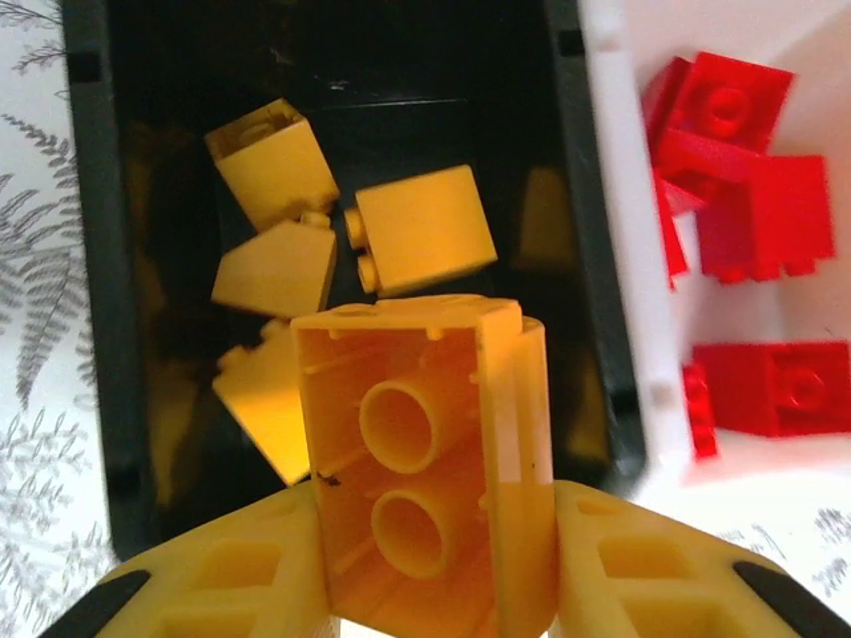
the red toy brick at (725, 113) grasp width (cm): 3
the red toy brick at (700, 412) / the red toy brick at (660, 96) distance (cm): 11
